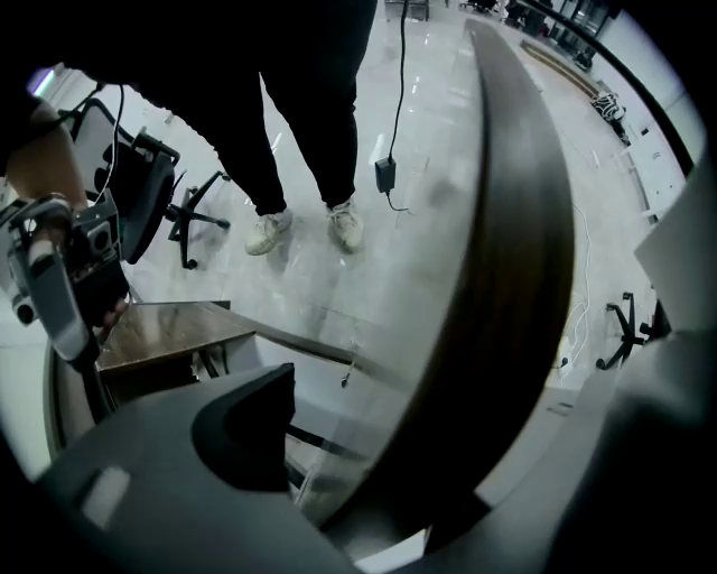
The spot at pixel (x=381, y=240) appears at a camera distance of 657 mm.
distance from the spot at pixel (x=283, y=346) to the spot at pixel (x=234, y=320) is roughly 259 mm
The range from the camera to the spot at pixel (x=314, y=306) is 694 mm.
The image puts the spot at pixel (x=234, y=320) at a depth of 546 mm.
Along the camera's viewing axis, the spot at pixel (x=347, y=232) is 616 mm out.
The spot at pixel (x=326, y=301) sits 687 mm from the camera.
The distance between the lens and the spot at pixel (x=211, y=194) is 847 mm.
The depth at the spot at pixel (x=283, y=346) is 467 mm.
